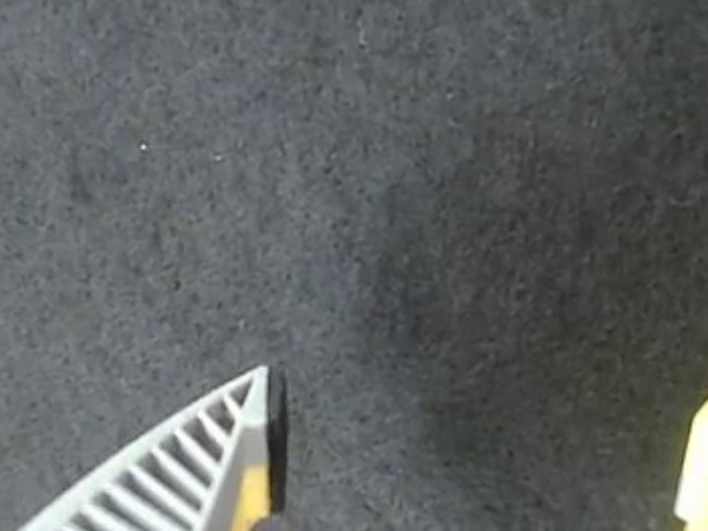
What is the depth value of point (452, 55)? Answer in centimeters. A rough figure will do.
Roughly 16 centimeters.
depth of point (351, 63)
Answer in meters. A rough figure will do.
That's 0.16 meters.
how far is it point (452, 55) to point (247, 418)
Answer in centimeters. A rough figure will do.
Around 7 centimeters, point to point.
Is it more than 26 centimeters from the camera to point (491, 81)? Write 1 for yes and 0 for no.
0
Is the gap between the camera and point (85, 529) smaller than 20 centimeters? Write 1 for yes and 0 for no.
1
